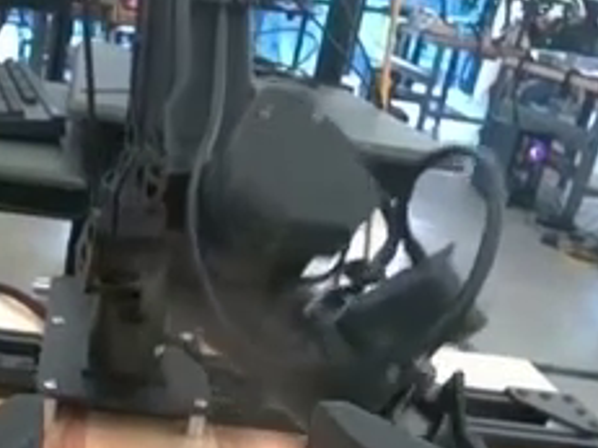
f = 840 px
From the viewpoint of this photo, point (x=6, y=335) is 0.618 meters away.
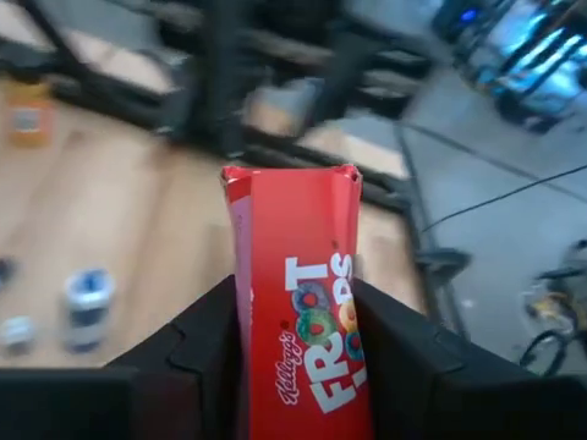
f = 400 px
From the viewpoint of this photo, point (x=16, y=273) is 0.357 meters away.
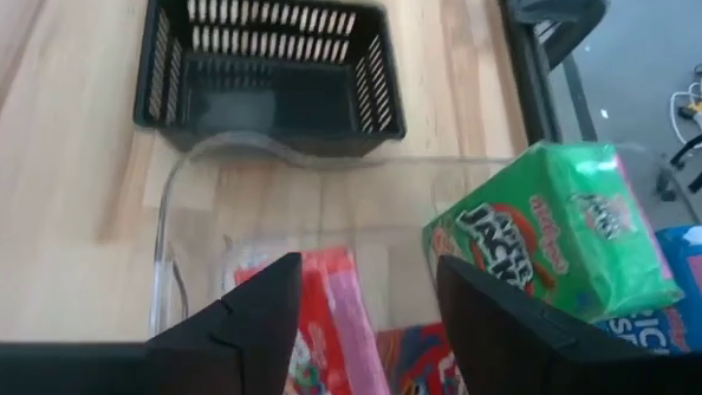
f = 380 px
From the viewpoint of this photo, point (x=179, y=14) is 0.252 meters away.
